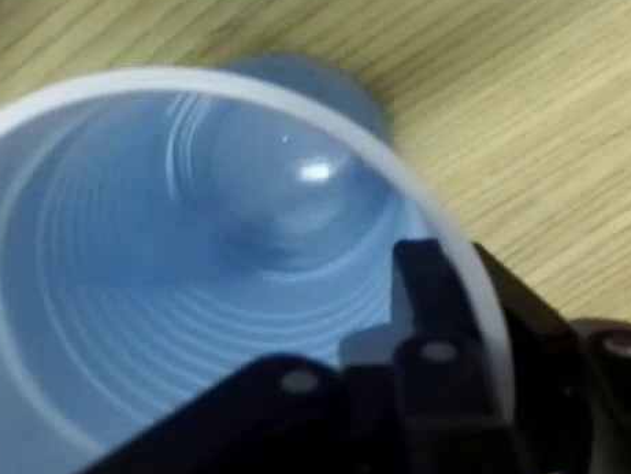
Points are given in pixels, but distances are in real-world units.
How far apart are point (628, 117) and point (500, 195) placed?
0.127ft

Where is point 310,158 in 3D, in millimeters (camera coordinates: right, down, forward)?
(-1, -20, 247)

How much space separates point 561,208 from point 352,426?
167 mm

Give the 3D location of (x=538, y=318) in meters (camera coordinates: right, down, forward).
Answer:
(0.031, 0.011, 0.143)

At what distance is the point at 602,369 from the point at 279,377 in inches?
1.56

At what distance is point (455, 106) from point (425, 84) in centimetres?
1.0

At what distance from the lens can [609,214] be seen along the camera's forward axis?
27.6 cm

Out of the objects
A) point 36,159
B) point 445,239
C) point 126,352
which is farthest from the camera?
point 126,352

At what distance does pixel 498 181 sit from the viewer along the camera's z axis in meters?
0.272

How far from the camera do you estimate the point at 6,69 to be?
0.257 m

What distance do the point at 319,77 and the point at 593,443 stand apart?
0.501 ft

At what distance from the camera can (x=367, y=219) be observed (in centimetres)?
25.1

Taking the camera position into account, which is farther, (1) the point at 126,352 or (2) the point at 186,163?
(2) the point at 186,163

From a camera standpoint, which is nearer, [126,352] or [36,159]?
[36,159]

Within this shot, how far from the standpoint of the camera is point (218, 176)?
24.5 cm

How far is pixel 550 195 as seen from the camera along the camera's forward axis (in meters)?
0.274

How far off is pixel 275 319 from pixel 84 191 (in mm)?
57

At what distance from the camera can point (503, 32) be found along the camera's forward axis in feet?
0.847

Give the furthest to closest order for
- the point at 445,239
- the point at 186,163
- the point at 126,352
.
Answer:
the point at 186,163 → the point at 126,352 → the point at 445,239

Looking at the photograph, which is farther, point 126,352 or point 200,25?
point 200,25

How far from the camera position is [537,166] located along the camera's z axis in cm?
27.1

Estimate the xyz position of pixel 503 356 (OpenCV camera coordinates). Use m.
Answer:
(0.025, 0.016, 0.139)

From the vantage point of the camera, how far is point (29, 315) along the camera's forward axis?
0.577 feet
